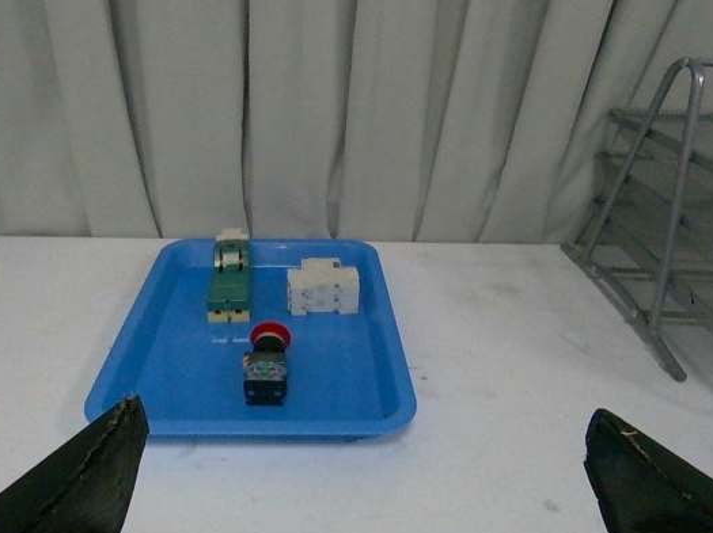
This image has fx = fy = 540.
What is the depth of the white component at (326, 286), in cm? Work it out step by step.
Actual span ≈ 7.5 cm
Edges: (288, 286), (359, 286)
Span in the image = 359 − 288 = 71 px
Distance = focal length × actual span / span in the image = 540 × 7.5 / 71 = 57.0 cm
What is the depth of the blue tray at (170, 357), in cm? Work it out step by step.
Actual span ≈ 26.1 cm
Edges: (116, 336), (397, 339)
Span in the image = √((397 − 116)² + (339 − 336)²) = 281 px
Distance = focal length × actual span / span in the image = 540 × 26.1 / 281 = 50.2 cm
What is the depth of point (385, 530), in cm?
37.3
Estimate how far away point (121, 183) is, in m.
0.68
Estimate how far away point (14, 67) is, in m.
0.60
